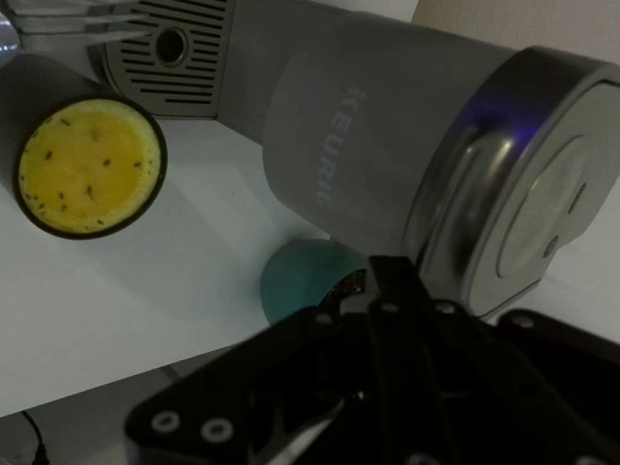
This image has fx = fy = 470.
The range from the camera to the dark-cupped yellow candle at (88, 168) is 27.9 centimetres.
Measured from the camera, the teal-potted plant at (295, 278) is 56.9 centimetres away.
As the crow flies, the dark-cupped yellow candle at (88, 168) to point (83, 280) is 18.2 centimetres.
